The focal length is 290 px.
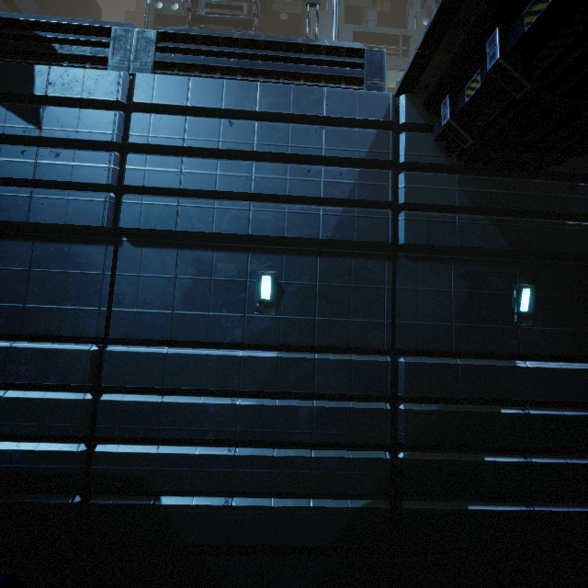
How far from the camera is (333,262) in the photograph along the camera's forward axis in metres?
6.44

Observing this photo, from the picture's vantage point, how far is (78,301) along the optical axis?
20.0 ft

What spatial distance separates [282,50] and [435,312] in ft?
23.7

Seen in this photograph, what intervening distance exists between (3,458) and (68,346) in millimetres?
2295

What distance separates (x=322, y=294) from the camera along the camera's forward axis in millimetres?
6352

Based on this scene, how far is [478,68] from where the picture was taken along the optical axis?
537cm

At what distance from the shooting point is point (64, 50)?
6.80 meters

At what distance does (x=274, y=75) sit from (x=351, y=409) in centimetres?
799

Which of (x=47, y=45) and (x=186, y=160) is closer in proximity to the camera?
(x=186, y=160)

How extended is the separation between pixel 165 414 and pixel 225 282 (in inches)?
112

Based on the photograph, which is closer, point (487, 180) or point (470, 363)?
point (470, 363)

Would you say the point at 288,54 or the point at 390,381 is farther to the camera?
the point at 288,54

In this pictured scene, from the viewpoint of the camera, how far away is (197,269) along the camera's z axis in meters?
6.28

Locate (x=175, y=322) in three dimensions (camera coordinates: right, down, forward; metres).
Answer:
(-2.48, 0.60, 6.14)

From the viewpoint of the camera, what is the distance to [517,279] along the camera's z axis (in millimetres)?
6602

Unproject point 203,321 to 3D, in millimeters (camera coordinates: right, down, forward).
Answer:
(-1900, 569, 6172)

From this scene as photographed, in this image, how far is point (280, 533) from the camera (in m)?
5.61

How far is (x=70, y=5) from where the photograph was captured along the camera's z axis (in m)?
30.2

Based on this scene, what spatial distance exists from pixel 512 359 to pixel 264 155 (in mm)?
7174

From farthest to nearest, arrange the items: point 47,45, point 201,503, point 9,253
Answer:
point 47,45, point 9,253, point 201,503

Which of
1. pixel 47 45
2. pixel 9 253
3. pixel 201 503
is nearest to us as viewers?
pixel 201 503

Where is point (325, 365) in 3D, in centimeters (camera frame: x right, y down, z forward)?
(65, 145, 598)

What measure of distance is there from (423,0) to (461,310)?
2989 cm
